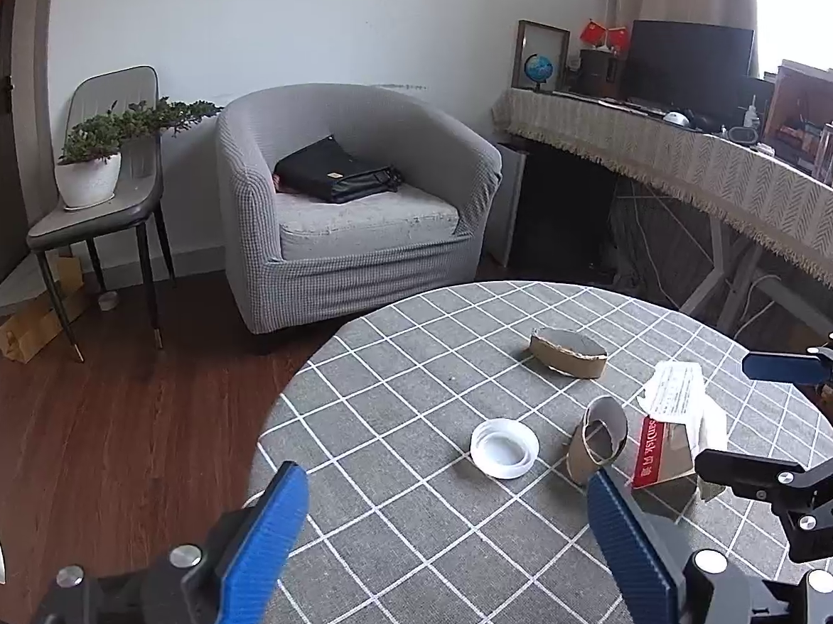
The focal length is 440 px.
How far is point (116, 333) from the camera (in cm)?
112.6
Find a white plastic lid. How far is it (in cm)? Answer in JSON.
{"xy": [503, 447], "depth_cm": 25.9}
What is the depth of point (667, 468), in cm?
23.2
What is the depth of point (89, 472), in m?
0.719
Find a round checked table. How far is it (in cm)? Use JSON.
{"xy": [448, 595], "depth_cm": 18.1}
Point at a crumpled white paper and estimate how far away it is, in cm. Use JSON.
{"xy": [679, 390], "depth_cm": 23.7}
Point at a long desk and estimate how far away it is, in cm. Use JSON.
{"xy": [768, 190], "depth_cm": 67.9}
